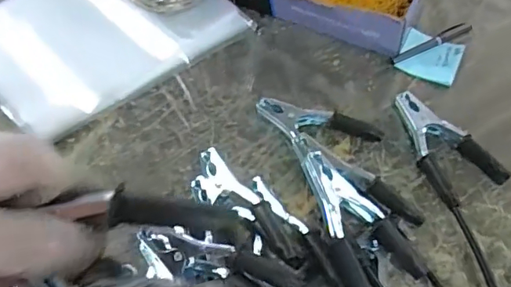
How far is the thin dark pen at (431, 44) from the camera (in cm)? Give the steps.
Edges: (392, 62), (471, 25)
Actual size across the view ≈ 11.6 cm
Size in pixels = √((471 − 392)² + (62 − 25)²) = 87 px
Focal length ≈ 490 px
Depth = focal length × actual size ÷ size in pixels = 490 × 11.6 ÷ 87 = 65.3 cm
